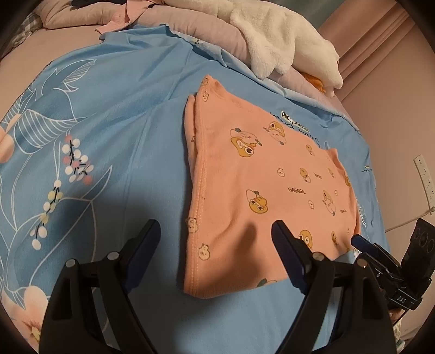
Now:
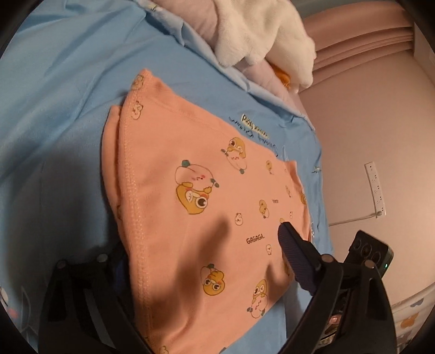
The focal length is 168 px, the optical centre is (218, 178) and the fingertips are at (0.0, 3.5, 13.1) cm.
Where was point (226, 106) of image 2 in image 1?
[266, 104]
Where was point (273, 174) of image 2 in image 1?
[313, 155]
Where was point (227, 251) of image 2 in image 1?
[270, 187]
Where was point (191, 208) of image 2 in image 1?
[241, 152]
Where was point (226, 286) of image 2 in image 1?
[269, 210]
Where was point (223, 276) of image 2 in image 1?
[266, 202]
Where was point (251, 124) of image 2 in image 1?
[291, 120]
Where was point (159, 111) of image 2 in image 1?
[218, 99]
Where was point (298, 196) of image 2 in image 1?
[342, 178]
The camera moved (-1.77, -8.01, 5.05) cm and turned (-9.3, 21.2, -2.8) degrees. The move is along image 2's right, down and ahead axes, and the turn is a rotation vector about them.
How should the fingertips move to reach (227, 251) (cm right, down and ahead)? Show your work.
Match in image 1: (270, 187)
Lens distortion: small
Without the rotation = (270, 187) rotated by (9.3, -21.2, 2.8) degrees = (206, 160)
Shift in y = 160 - 251 = -91 px
Pixels from centre = 160 - 178 = -18 px
Depth = (focal length · move down - pixels from centre · move ahead) / shift = (168 · (-8.01) - (-18) · 5.05) / (-91) = (-1345.68 - (-90.9)) / (-91) = -1254.78 / (-91) = 13.8 cm
Right of the camera ≈ 0.8 cm
Down from the camera ≈ 6.4 cm
Offset = (right, down, depth) - fingertips = (0.8, 6.4, 13.8) - (0.0, 3.5, 13.1) = (0.8, 2.9, 0.7) cm
Would closing now pinch that exact spot? no
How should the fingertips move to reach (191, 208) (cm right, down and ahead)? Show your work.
Match in image 1: (241, 152)
Lens distortion: small
Without the rotation = (241, 152) rotated by (9.3, -21.2, 2.8) degrees = (180, 122)
Shift in y = 122 - 208 = -86 px
Pixels from centre = 122 - 178 = -56 px
Depth = (focal length · move down - pixels from centre · move ahead) / shift = (168 · (-8.01) - (-56) · 5.05) / (-86) = (-1345.68 - (-282.8)) / (-86) = -1062.88 / (-86) = 12.4 cm
Right of the camera = (x - centre x) · depth / focal length = (191 - 218) · 12.4 / 168 = -2.0 cm
Down from the camera = (y - centre y) · depth / focal length = (208 - 178) · 12.4 / 168 = 2.2 cm
Offset = (right, down, depth) - fingertips = (-2.0, 2.2, 12.4) - (0.0, 3.5, 13.1) = (-2.0, -1.3, -0.7) cm
Would closing now pinch that exact spot? maybe
